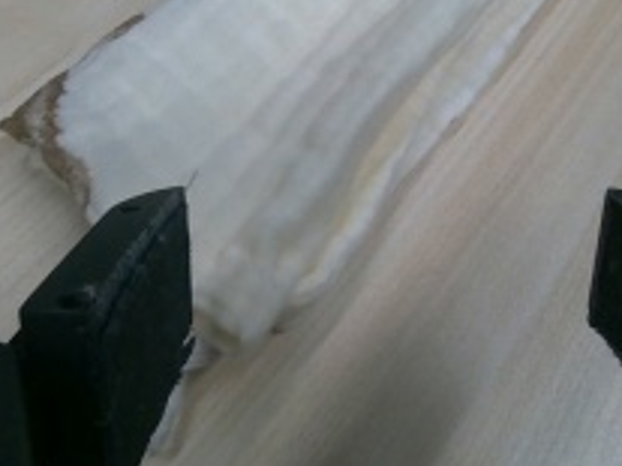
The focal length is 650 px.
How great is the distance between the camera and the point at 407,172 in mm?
151

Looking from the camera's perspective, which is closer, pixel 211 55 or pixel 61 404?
pixel 61 404

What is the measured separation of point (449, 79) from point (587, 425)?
0.086m

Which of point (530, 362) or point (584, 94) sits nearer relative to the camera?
point (530, 362)

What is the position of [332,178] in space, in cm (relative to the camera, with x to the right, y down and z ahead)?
(0.5, -1.3, 14.9)

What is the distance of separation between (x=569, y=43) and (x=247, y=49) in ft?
0.281

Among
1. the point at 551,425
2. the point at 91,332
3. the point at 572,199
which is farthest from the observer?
the point at 572,199

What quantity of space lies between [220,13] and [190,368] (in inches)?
3.56

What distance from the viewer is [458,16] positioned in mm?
171

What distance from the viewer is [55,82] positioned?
15.3cm

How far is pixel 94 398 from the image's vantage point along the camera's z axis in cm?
7.0

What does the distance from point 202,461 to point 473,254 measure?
7.0cm

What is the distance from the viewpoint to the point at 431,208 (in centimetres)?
14.8

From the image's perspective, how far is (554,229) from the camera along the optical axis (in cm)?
14.7

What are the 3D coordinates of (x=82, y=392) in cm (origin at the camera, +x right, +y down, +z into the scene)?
(-2.3, 1.6, 6.9)

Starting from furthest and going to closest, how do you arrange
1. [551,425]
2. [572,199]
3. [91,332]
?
[572,199]
[551,425]
[91,332]

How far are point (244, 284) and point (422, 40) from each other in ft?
0.261

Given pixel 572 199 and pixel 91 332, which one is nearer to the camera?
pixel 91 332

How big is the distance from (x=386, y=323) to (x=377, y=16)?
0.083 m

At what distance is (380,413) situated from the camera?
0.424 feet

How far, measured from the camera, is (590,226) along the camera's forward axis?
148 mm

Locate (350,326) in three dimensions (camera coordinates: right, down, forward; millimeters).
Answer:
(8, 19, 136)

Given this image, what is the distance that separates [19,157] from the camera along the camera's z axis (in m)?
0.147
